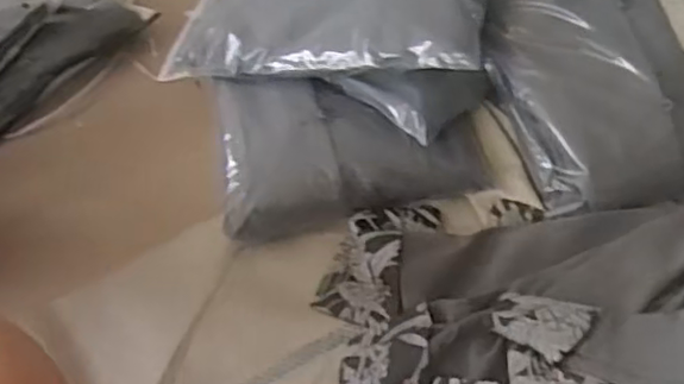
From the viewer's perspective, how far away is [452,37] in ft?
2.372

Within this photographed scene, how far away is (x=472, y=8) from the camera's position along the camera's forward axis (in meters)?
0.743

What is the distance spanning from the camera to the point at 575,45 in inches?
29.21

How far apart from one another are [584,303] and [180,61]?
20.11 inches

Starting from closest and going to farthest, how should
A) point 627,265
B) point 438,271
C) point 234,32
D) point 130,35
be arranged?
point 627,265
point 438,271
point 234,32
point 130,35

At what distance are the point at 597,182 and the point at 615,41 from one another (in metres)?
0.148

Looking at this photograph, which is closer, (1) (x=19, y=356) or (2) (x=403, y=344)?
(1) (x=19, y=356)

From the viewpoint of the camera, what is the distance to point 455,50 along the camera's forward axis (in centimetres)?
72.1

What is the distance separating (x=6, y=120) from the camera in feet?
3.016

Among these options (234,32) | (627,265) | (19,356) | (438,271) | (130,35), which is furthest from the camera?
(130,35)

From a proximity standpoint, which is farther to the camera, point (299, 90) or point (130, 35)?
point (130, 35)

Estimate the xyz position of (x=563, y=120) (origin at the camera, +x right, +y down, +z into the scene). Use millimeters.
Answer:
(225, -72, 743)

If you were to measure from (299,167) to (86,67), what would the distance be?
0.354 meters

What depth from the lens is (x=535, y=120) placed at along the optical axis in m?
0.757

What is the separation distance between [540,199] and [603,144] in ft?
0.279

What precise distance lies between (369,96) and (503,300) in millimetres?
277

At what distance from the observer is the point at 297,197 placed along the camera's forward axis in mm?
765

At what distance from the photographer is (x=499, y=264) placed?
70.3 cm

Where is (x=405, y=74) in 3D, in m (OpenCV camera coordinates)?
(0.065, -0.122, 0.772)

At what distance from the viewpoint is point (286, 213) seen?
2.516 feet

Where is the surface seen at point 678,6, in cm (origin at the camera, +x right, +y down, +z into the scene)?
(36.6, -20.2, 77.3)

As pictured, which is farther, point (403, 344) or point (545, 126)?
point (545, 126)

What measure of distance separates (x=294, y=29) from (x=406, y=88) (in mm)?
140
